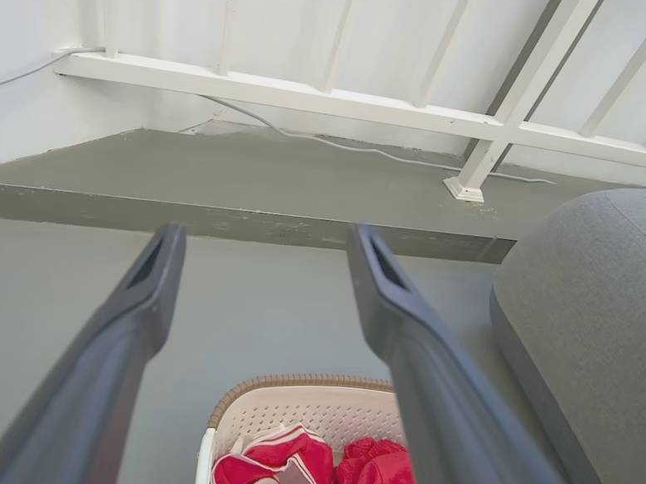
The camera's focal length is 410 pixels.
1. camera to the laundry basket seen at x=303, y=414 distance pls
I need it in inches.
18.9
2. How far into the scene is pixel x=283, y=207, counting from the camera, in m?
0.762
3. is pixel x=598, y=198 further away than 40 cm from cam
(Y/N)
Y
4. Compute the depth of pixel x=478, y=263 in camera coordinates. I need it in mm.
935
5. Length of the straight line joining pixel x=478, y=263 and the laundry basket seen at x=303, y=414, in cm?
59.5
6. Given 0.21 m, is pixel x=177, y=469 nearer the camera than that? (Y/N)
N
